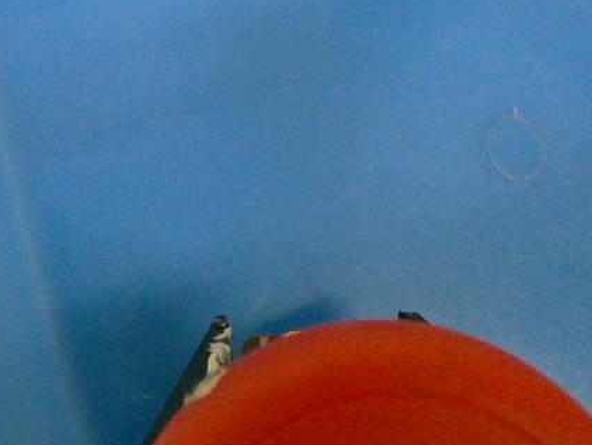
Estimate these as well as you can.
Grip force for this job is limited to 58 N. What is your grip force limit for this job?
58 N
How much more depth does the point at (159,113) have than the point at (396,441)? Report lengths in centimeters. Digits only.
5.6
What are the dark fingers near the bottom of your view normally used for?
They are normally used for gripping and holding objects.
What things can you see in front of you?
A rounded orange-red object, parts of a dark gripper, a blue surface and a thin, faint ring.
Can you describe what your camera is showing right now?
A large, rounded orange-red object fills the bottom of the view, partly covering dark gripper fingers, against a plain blue surface with a faint ring-shaped mark on it.
Distance from camera to the spot at (279,285): does it exceed 28cm?
no
